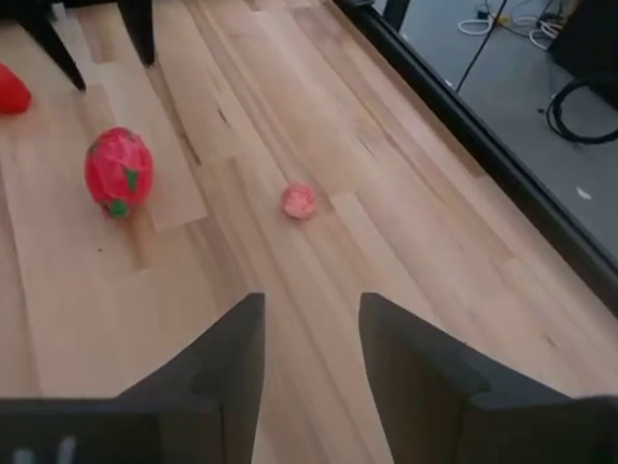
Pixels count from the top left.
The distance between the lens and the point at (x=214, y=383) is 2.4 in.
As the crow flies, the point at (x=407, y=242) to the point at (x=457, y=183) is 3.5 in.
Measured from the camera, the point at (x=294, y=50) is 17.8 in away.
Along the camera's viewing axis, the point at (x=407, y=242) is 13.3 in out.
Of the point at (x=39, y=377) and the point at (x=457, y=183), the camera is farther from the point at (x=457, y=183).
